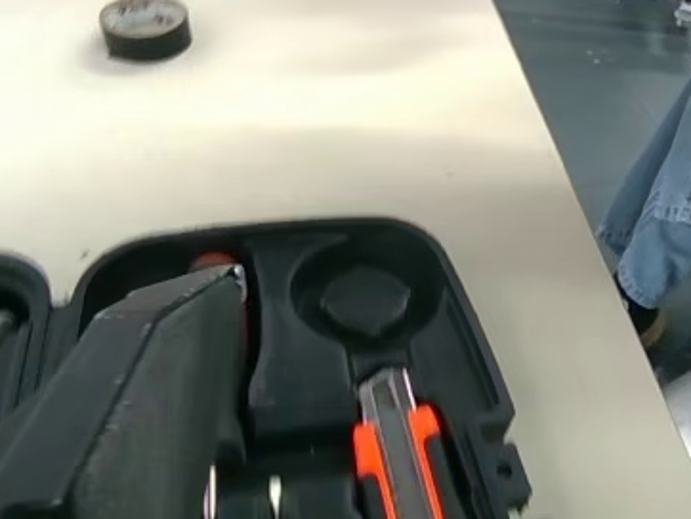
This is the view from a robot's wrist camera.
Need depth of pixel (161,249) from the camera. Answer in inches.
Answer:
11.9 in or so.
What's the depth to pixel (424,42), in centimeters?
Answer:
47.3 cm.
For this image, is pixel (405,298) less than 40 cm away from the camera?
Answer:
yep
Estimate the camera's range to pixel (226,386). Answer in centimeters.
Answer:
Approximately 10.1 cm.
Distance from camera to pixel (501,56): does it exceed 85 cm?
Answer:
nope
